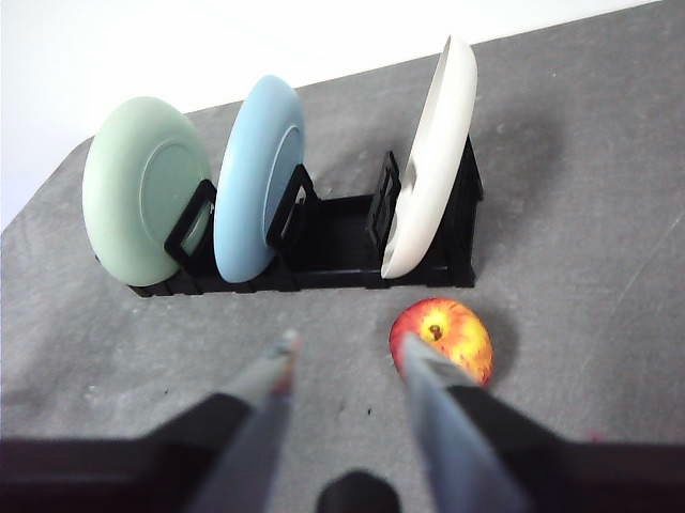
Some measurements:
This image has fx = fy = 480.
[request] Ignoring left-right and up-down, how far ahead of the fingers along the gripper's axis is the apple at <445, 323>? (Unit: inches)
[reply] 7.0
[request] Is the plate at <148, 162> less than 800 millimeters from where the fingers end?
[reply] Yes
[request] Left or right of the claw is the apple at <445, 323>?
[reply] right
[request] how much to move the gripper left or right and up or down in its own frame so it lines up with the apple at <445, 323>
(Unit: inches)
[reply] right: 2.6, down: 3.6
